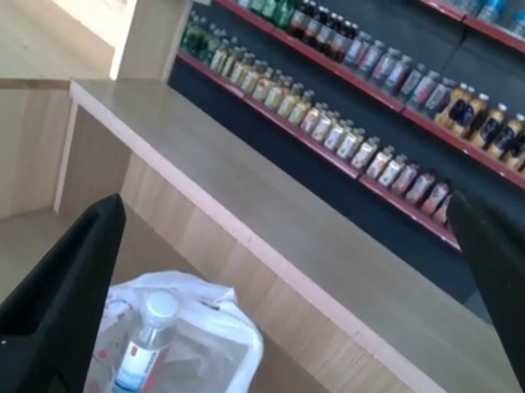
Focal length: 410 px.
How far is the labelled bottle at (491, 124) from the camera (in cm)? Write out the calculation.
Actual size ≈ 18.0 cm
Endpoints: (475, 146), (505, 107)
Apparent size = sqrt((505 - 475)^2 + (146 - 107)^2) = 49 px
Depth = focal length * actual size / apparent size = 410 * 18.0 / 49 = 150.6 cm
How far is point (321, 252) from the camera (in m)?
0.495
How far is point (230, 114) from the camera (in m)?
2.206
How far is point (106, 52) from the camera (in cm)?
74.3
